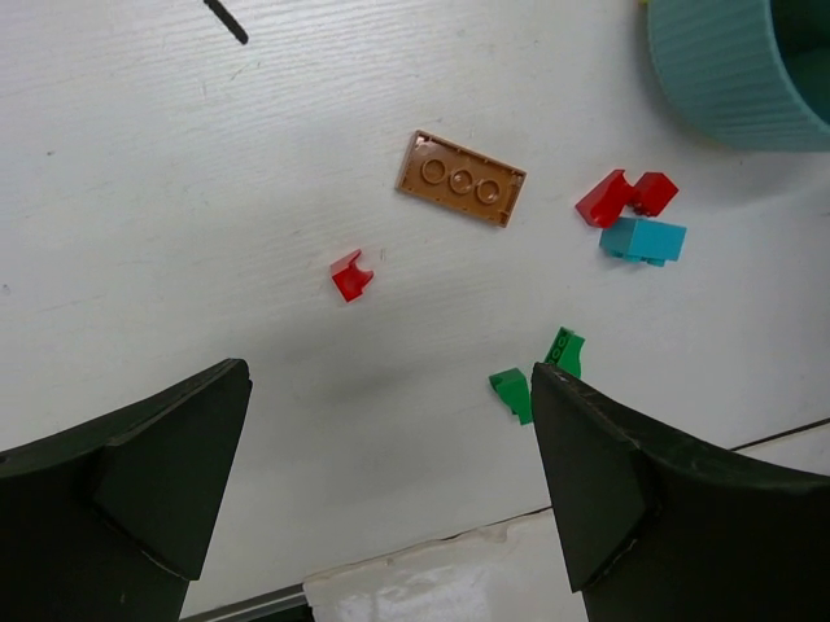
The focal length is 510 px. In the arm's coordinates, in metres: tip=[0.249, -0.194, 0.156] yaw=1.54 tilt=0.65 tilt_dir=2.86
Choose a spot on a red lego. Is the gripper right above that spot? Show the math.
Red lego: pixel (601, 207)
Going straight down, the gripper lands at: (354, 291)
Error right in the picture ≈ 0.141 m
Error up in the picture ≈ 0.040 m
Picture right, in the arm's axes = (cos(yaw), sin(yaw)) = (cos(1.54), sin(1.54)) = (0.031, 1.000)
Picture up, in the arm's axes = (-sin(yaw), cos(yaw)) = (-1.000, 0.031)
Move = error right × picture right + error up × picture up = 0.141 × (0.031, 1.000) + 0.040 × (-1.000, 0.031) = (-0.036, 0.142) m
Target = tip + move = (0.249, -0.194) + (-0.036, 0.142) = (0.213, -0.052) m
Length of the move = √((-0.036)² + 0.142²) = 0.146 m
Lined up (within 0.02 m)? 0.146 ≥ 0.02, so no
